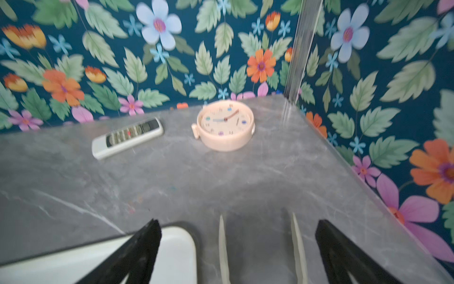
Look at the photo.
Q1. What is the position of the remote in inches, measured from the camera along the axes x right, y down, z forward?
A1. [-9.1, 0.0, 13.2]

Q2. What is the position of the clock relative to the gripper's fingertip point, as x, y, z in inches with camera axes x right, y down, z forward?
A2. [-1.0, -2.9, 9.5]

